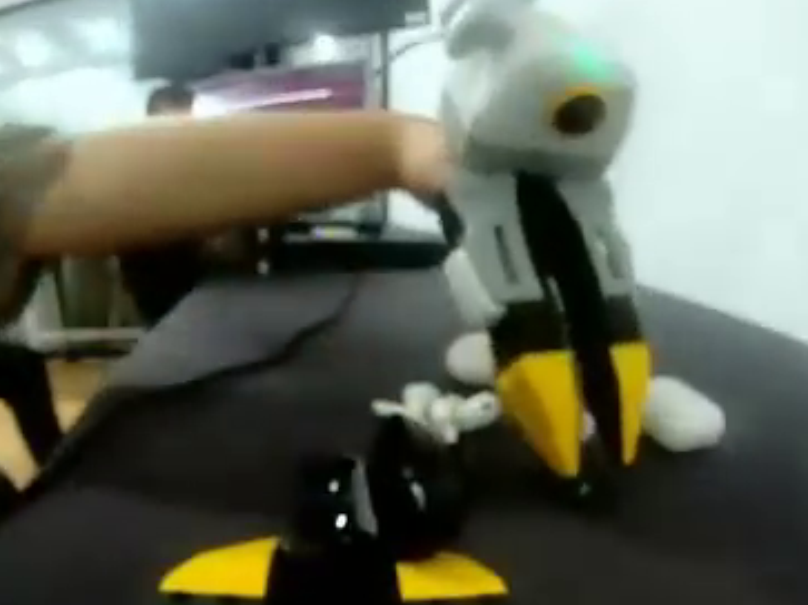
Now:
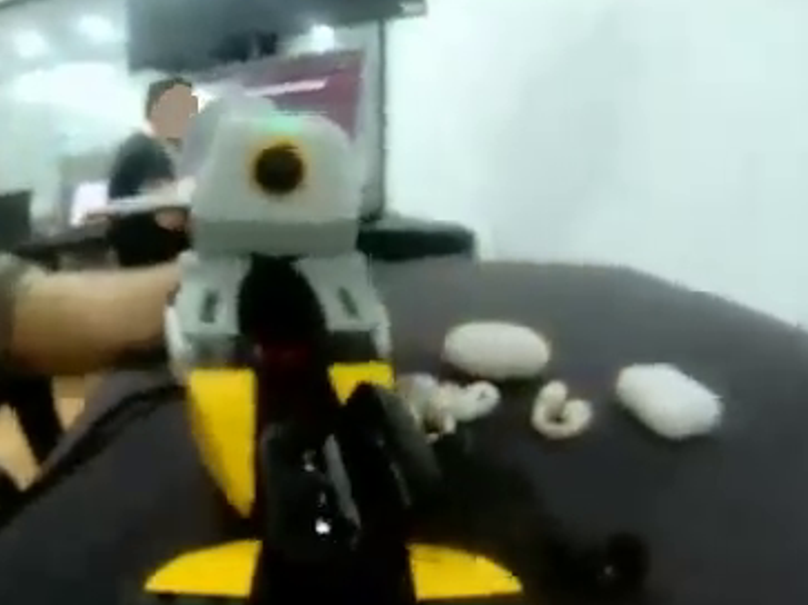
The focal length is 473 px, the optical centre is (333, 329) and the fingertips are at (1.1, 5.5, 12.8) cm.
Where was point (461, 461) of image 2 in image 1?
[462, 468]
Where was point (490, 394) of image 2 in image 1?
[494, 405]
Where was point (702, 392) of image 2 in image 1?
[707, 405]
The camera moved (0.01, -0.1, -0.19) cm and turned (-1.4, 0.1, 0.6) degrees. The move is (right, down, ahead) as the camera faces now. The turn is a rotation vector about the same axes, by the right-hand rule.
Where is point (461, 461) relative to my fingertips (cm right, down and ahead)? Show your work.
Same point in image 1: (462, 468)
Lens distortion: small
Without the rotation = (462, 468) rotated by (1.4, -0.1, -0.6) degrees = (462, 454)
Shift in y = 454 - 461 = -7 px, too small to triangulate
Estimated depth: about 18.4 cm
Right of the camera: about 5.3 cm
Down from the camera: about 5.5 cm
From the fingertips = (right, down, depth) - fingertips = (5.3, 5.5, 18.4) - (1.1, 5.5, 12.8) = (4.2, 0.0, 5.6) cm
Would closing now pinch that exact spot? no
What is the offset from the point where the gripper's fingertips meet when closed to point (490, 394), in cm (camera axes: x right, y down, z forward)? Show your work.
Same point in image 1: (494, 405)
Lens distortion: small
Without the rotation = (494, 405) rotated by (1.4, -0.1, -0.6) degrees = (493, 391)
Shift in x = 493 - 490 = 3 px, too small to triangulate
Estimated depth: about 21.9 cm
Right of the camera: about 7.6 cm
Down from the camera: about 3.2 cm
From the fingertips = (right, down, depth) - fingertips = (7.6, 3.2, 21.9) - (1.1, 5.5, 12.8) = (6.5, -2.3, 9.1) cm
Would closing now pinch that exact spot? no
